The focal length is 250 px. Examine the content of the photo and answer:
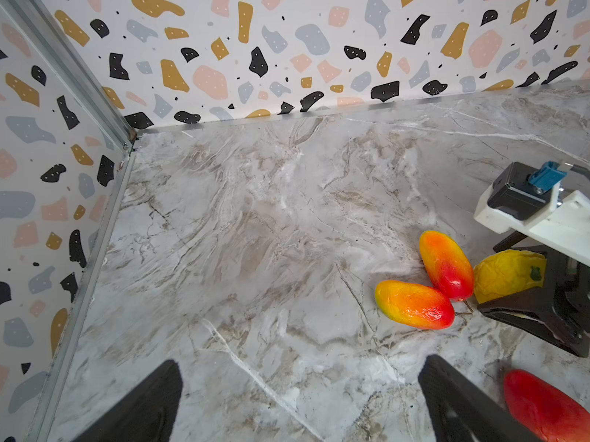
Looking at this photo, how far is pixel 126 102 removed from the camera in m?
0.474

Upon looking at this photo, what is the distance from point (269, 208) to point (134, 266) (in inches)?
7.91

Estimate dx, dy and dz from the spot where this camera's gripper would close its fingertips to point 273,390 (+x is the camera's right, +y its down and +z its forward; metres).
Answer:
(-0.025, 0.115, 0.167)

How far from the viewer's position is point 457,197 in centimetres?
36.5

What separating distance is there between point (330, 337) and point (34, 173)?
1.458 ft

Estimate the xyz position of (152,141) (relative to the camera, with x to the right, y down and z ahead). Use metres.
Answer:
(-0.266, -0.138, 0.474)

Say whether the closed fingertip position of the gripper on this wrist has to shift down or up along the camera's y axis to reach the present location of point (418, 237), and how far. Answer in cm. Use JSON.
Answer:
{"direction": "up", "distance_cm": 3.3}

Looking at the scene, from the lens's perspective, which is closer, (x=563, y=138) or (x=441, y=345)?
(x=441, y=345)

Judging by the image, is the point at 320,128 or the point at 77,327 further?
the point at 320,128

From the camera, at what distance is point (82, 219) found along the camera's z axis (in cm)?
41.2

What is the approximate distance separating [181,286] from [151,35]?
14.24 inches

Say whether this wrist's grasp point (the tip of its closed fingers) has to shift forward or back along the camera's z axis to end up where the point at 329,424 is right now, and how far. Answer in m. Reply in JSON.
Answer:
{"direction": "forward", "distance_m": 0.148}

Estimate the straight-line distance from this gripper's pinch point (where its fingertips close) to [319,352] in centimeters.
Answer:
20.3

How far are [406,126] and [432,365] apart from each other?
0.446 metres

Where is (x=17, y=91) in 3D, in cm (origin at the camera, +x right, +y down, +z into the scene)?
(-36.4, -16.0, 34.0)

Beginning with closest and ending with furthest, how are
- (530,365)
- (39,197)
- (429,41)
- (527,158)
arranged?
(530,365), (39,197), (527,158), (429,41)

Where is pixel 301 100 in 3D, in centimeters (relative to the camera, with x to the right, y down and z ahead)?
(1.4, -22.3, 50.3)

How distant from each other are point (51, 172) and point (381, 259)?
1.597 feet

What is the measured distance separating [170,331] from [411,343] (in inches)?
11.17

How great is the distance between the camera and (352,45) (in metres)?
0.432

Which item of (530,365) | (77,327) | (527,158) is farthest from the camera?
(527,158)

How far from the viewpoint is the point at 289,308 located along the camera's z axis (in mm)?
301

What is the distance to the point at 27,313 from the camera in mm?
315

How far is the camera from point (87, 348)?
0.968 ft

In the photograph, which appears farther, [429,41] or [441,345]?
[429,41]

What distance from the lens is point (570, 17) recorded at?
1.392 feet

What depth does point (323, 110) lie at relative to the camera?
50.5 centimetres
